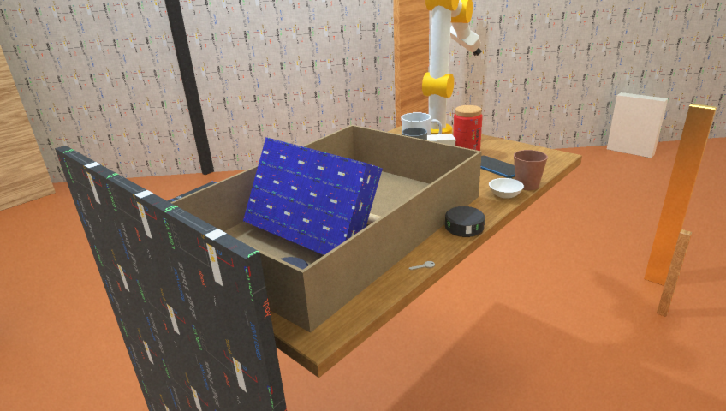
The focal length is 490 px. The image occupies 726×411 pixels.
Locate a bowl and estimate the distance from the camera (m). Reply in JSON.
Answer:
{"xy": [506, 187], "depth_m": 1.233}

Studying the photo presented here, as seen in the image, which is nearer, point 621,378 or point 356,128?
point 356,128

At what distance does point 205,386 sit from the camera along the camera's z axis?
0.861 m

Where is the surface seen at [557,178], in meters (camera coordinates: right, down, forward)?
(0.525, -0.073, 1.316)

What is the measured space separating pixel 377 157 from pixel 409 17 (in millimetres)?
1511

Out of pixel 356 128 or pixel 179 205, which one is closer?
pixel 179 205

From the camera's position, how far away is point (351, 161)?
94.3cm

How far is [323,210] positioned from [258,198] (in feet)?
0.617

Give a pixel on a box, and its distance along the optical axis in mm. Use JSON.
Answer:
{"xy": [311, 195], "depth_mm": 990}

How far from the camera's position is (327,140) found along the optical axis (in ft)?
4.306

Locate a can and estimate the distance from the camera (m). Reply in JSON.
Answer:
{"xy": [464, 221], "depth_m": 1.037}

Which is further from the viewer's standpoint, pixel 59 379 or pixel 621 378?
pixel 59 379

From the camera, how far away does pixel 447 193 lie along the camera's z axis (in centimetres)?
107.2

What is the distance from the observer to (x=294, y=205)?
3.320 ft

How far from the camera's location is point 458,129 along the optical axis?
1.414m

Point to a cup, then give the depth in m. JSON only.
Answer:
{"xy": [528, 169], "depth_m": 1.197}

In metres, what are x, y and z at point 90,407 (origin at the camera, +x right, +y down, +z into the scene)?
(-1.007, 0.744, 1.804)

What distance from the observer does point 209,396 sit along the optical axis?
867mm

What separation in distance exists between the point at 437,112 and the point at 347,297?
865 mm

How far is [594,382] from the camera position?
179.2 cm

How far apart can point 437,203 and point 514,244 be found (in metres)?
1.738
